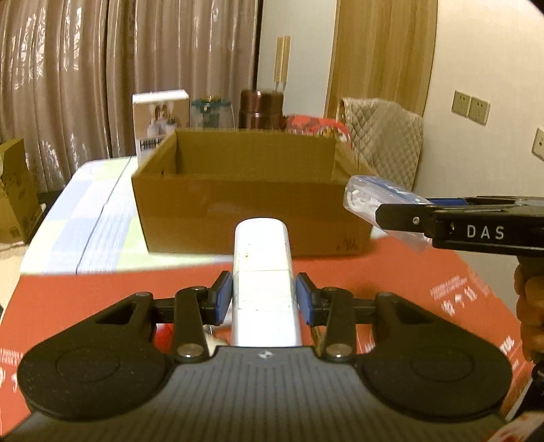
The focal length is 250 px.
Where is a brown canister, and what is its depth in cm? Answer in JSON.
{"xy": [261, 108], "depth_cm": 58.5}
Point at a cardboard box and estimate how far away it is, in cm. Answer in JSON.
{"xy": [206, 181], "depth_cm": 29.6}
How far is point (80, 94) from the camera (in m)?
1.06
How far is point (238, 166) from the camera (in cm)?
51.4
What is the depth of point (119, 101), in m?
1.14
